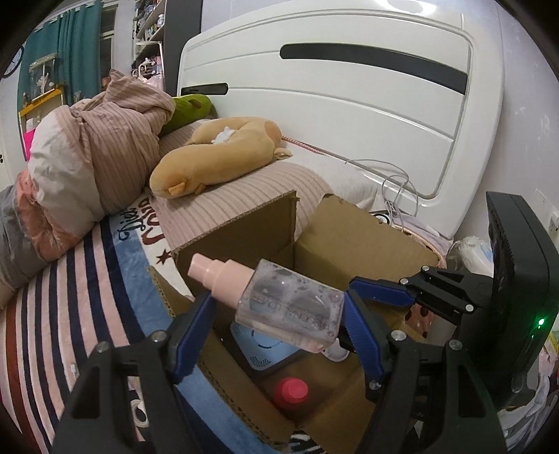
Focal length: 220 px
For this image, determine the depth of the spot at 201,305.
roughly 100mm
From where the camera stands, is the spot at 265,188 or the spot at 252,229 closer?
the spot at 252,229
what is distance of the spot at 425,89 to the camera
roughly 293mm
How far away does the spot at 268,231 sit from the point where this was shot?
roughly 211mm
